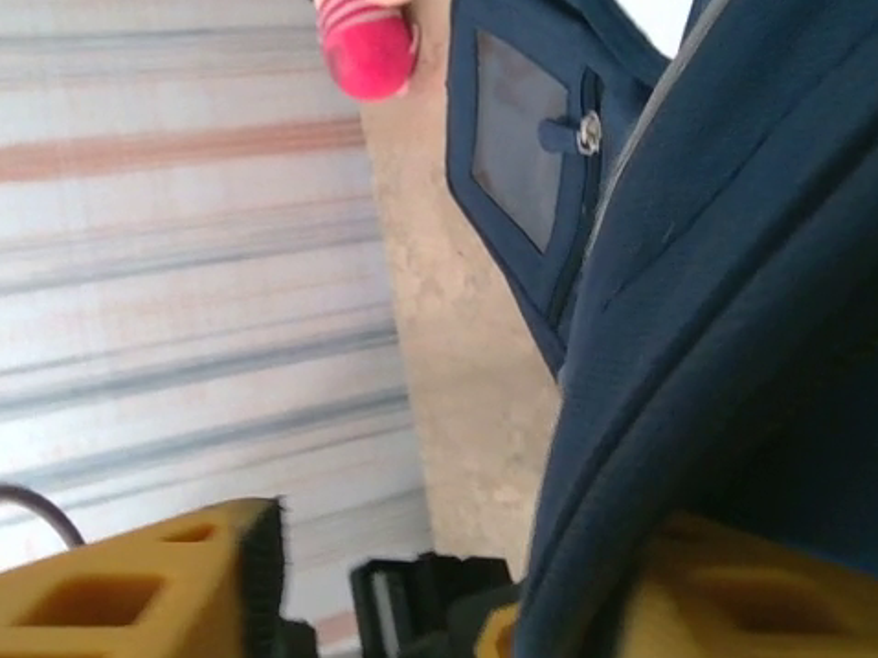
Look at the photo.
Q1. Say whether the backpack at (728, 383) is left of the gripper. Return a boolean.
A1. false

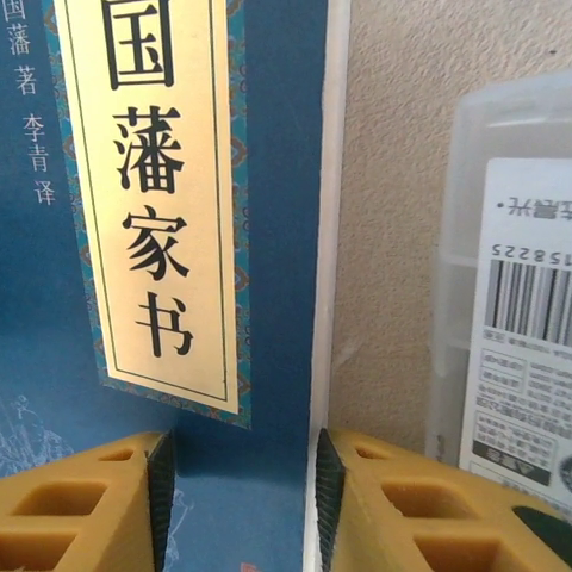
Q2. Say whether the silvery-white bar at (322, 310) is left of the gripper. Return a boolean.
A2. false

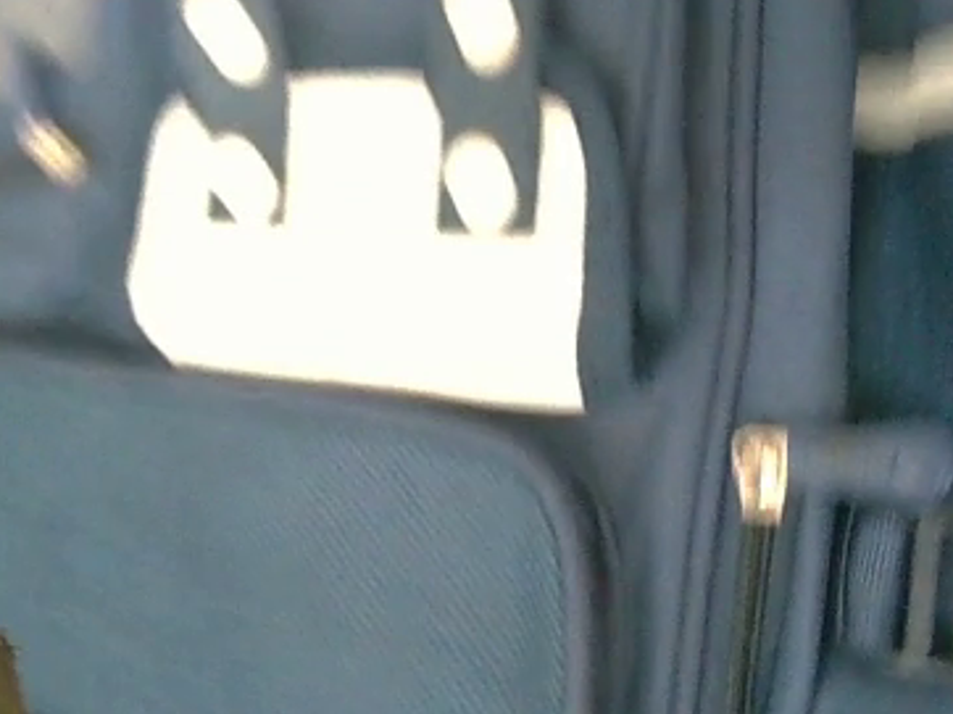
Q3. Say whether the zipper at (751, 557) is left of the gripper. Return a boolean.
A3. false

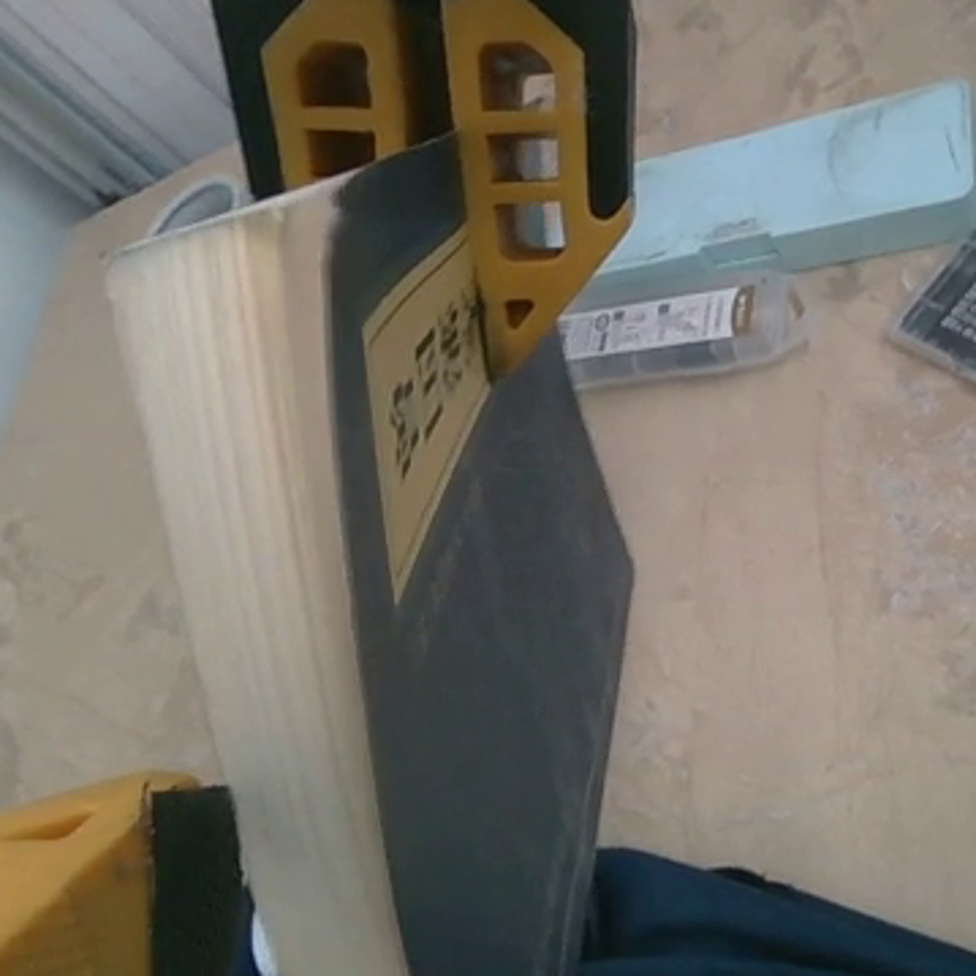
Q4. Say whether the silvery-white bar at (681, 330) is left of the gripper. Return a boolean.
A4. false

